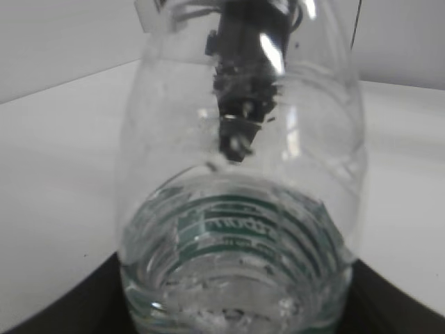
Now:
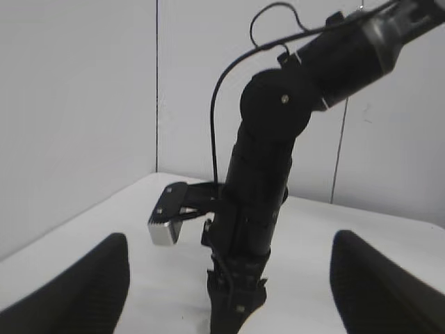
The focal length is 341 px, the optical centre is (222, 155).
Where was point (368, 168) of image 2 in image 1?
[389, 35]
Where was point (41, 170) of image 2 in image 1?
[12, 15]
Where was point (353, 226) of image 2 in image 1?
[369, 94]
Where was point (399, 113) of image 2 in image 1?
out of view
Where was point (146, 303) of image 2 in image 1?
[140, 145]
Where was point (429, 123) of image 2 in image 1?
out of view
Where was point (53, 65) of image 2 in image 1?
out of view
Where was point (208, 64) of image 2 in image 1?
out of view
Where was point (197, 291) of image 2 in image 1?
[198, 138]
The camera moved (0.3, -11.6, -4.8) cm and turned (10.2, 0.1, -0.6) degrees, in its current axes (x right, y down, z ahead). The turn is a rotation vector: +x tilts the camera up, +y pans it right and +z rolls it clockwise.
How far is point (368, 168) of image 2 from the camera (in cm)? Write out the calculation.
In image 1: (389, 35)
Lens distortion: small
Corrected for the turn = (389, 35) rotated by (-10.2, -0.1, 0.6) degrees = (382, 102)
Disparity in y = 102 - 168 = -66 px
Pixels from centre = 102 - 155 = -53 px
Depth = (focal length * move down - pixels from centre * move ahead) / disparity = (341 * (-11.6) - (-53) * (-4.8)) / (-66) = (-3955.6 - 254.4) / (-66) = -4210 / (-66) = 63.8 cm
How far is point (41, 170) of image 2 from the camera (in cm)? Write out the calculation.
In image 1: (12, 15)
Lens distortion: small
Corrected for the turn = (12, 15) rotated by (-10.2, -0.1, 0.6) degrees = (24, 80)
Disparity in y = 80 - 170 = -90 px
Pixels from centre = 80 - 155 = -75 px
Depth = (focal length * move down - pixels from centre * move ahead) / disparity = (341 * (-11.6) - (-75) * (-4.8)) / (-90) = (-3955.6 - 360) / (-90) = -4315.6 / (-90) = 48.0 cm
